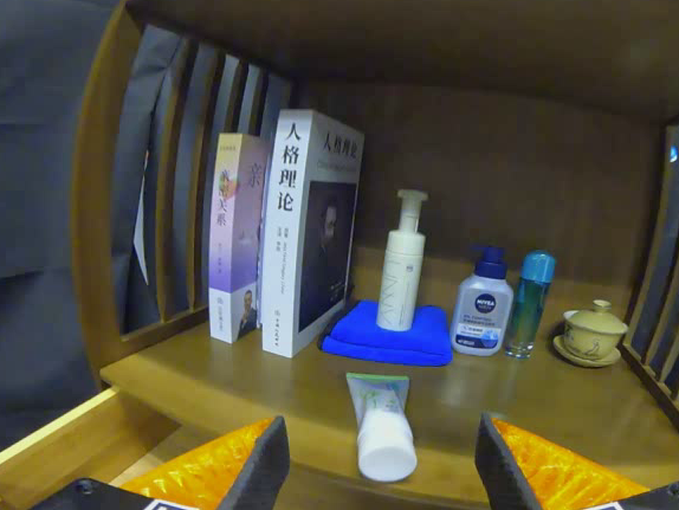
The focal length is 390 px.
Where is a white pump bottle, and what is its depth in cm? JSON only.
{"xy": [408, 243], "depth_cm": 42.2}
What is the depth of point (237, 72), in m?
0.38
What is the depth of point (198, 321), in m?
0.41
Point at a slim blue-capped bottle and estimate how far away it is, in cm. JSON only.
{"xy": [540, 260], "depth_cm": 39.1}
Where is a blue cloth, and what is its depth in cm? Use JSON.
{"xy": [418, 347], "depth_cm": 38.8}
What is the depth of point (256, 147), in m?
0.36
